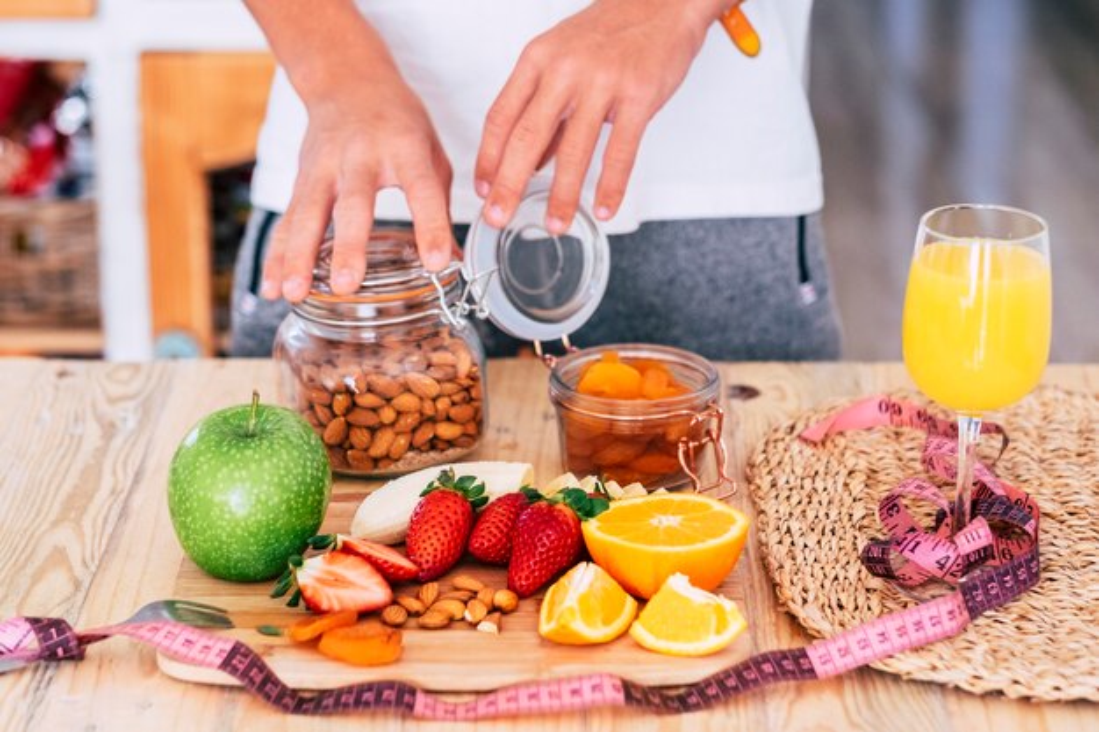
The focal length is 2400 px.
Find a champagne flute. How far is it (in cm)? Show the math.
Pixel: (978, 316)
Endpoints: (961, 573), (985, 208)
Apparent size = √((985 - 961)² + (573 - 208)²) = 366 px
Actual size ≈ 17.4 cm
Depth = focal length · actual size / apparent size = 2400 · 17.4 / 366 = 114.1 cm
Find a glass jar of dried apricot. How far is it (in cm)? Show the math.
Pixel: (638, 415)
Endpoints: (550, 388), (720, 439)
Apparent size = √((720 - 550)² + (439 - 388)²) = 177 px
Actual size ≈ 9.3 cm
Depth = focal length · actual size / apparent size = 2400 · 9.3 / 177 = 126.1 cm
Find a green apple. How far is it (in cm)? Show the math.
Pixel: (248, 490)
Endpoints: (215, 576), (280, 408)
Apparent size = √((280 - 215)² + (576 - 408)²) = 180 px
Actual size ≈ 8.7 cm
Depth = focal length · actual size / apparent size = 2400 · 8.7 / 180 = 116.0 cm
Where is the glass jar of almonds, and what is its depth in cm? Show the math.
Pixel: (385, 364)
Endpoints: (329, 241), (413, 469)
Apparent size = √((413 - 329)² + (469 - 241)²) = 243 px
Actual size ≈ 12.8 cm
Depth = focal length · actual size / apparent size = 2400 · 12.8 / 243 = 126.4 cm
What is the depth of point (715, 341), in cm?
151.3
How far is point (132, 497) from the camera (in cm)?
126.0
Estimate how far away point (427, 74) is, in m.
1.420
